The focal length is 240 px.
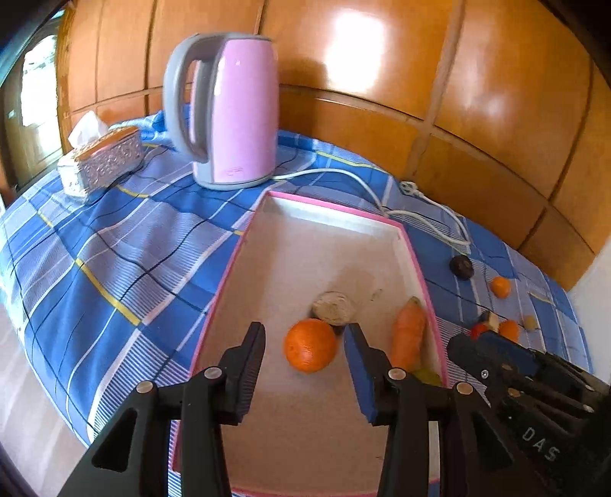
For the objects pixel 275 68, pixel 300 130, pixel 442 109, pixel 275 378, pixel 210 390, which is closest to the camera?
pixel 210 390

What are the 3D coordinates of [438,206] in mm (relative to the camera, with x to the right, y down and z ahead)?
(275, -122, 411)

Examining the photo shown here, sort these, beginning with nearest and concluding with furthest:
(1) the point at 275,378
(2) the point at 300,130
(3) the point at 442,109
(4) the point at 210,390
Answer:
1. (4) the point at 210,390
2. (1) the point at 275,378
3. (3) the point at 442,109
4. (2) the point at 300,130

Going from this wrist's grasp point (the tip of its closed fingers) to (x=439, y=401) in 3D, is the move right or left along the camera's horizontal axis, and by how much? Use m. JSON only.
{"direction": "right", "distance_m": 0.047}

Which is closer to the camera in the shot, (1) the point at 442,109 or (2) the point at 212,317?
(2) the point at 212,317

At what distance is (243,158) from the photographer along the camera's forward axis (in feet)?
0.985

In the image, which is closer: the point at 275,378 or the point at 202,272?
the point at 275,378

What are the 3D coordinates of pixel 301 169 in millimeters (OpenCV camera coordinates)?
(-5, -180, 409)

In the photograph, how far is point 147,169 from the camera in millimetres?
361

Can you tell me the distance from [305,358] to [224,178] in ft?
0.905

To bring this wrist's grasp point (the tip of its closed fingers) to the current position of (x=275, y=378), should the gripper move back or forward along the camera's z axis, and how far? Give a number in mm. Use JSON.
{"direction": "forward", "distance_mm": 26}

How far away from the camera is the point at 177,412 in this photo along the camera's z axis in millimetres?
61

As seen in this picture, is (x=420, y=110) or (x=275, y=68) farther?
(x=420, y=110)

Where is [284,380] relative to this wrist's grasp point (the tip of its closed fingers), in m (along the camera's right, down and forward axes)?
(-0.014, 0.048, 0.026)

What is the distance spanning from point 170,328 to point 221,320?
0.159 feet

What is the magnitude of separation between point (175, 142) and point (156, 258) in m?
0.145

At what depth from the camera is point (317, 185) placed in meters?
0.366

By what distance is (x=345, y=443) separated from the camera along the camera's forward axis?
12.9 centimetres

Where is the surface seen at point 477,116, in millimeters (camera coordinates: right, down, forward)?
(342, -296, 294)

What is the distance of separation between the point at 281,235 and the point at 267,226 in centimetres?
2.0

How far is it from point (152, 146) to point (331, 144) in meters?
0.423

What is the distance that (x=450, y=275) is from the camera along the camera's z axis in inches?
11.36

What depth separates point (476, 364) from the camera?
9.7 cm

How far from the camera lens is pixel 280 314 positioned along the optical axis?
0.196 metres

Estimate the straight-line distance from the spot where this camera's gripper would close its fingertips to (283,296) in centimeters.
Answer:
8.3

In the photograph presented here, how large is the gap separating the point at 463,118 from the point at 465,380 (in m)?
0.453

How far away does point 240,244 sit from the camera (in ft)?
0.678
